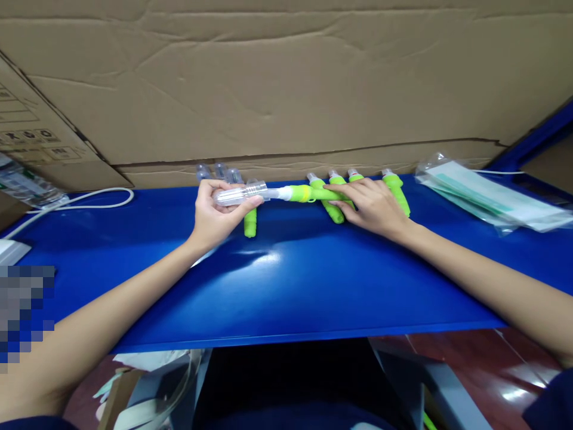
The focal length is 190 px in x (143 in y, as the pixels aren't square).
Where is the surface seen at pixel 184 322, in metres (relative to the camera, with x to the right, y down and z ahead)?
(-0.128, 0.176, 0.222)

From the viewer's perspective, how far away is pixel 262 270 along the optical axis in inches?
11.37

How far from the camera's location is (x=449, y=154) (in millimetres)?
479

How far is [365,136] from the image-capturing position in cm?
41.4

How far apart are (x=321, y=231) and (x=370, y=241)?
0.080 meters

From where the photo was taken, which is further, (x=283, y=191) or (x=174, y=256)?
(x=283, y=191)

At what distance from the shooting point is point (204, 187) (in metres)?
0.245

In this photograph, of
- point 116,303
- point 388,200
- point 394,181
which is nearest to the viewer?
point 116,303

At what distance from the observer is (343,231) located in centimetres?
35.0

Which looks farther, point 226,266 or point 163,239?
point 163,239

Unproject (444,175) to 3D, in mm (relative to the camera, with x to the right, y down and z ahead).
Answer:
(341, -114, 455)

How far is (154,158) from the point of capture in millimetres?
362

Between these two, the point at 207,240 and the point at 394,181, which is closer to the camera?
the point at 207,240

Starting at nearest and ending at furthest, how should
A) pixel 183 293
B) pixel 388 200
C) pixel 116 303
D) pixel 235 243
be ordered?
pixel 116 303 → pixel 183 293 → pixel 388 200 → pixel 235 243

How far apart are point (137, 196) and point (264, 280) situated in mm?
396

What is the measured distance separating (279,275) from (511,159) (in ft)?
2.177

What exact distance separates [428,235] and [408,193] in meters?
0.256

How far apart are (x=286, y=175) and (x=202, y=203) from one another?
25.8cm

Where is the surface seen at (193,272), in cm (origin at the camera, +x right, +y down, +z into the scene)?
(-13.9, 11.4, 26.9)

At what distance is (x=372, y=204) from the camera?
0.913ft

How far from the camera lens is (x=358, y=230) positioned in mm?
352

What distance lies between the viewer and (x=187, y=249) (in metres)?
0.233

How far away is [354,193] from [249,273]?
220 millimetres
